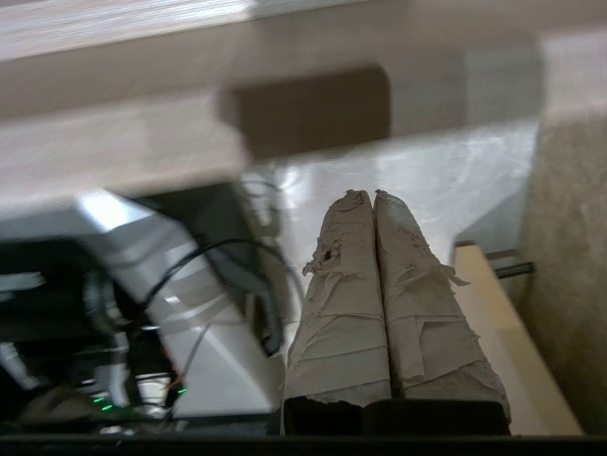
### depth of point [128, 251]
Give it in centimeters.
42

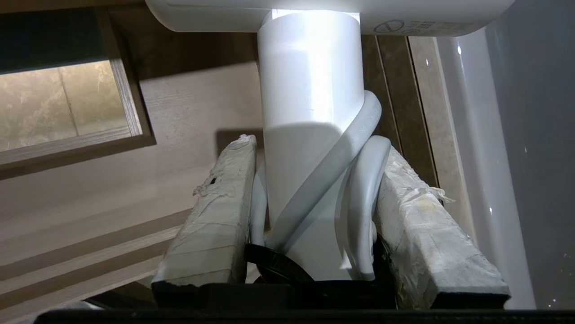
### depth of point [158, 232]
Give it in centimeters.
50

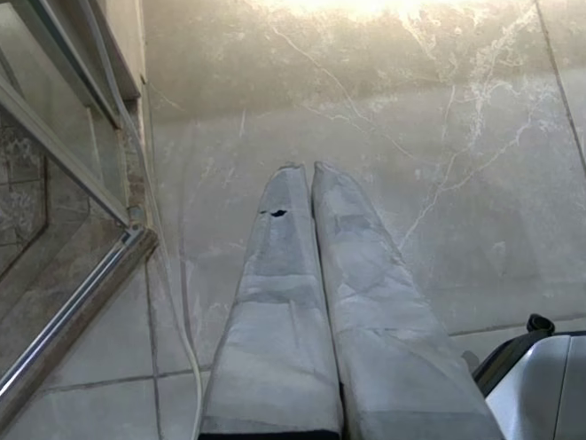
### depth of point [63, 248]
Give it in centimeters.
67

